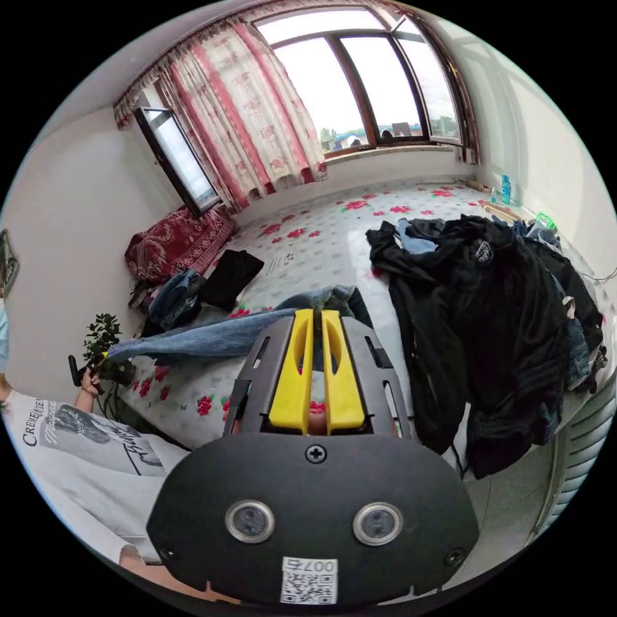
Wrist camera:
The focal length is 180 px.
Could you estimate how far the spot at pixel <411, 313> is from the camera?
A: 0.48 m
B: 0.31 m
A
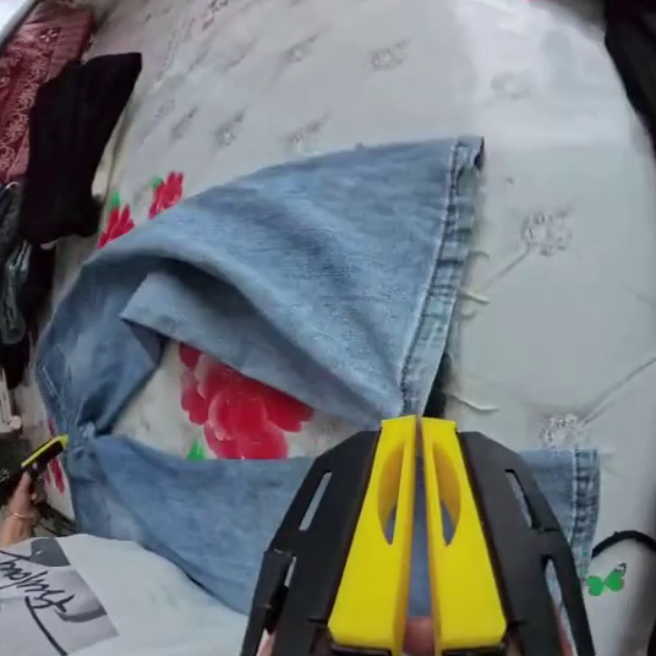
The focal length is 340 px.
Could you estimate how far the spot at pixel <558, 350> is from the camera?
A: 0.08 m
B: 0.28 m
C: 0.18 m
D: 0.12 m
C
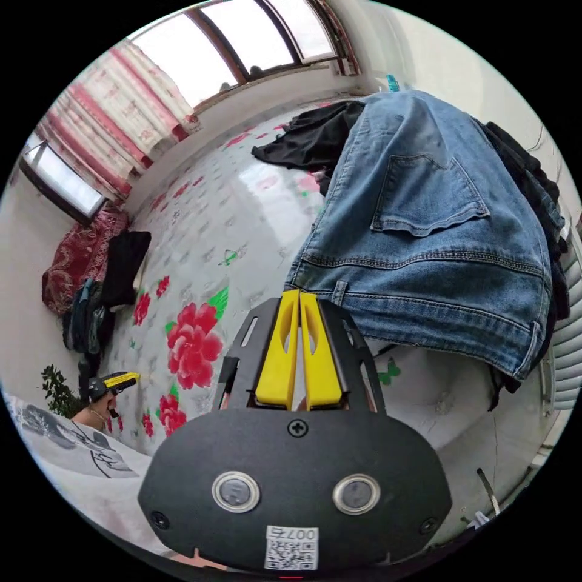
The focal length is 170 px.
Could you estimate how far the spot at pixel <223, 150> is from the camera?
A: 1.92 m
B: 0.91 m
B
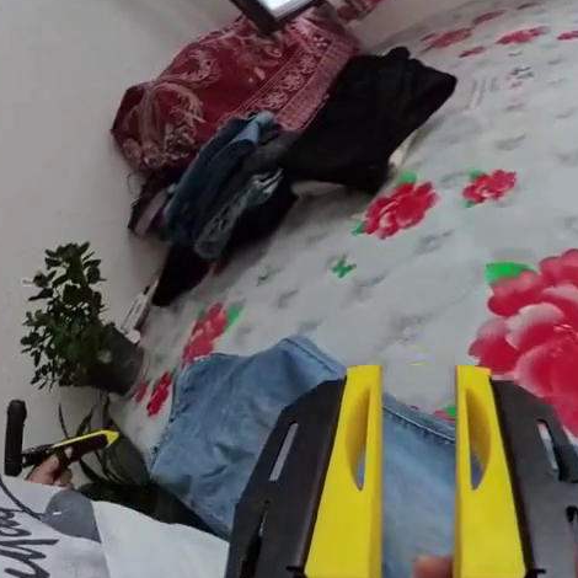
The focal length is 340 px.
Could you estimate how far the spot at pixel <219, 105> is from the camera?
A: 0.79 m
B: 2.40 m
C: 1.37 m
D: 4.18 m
C
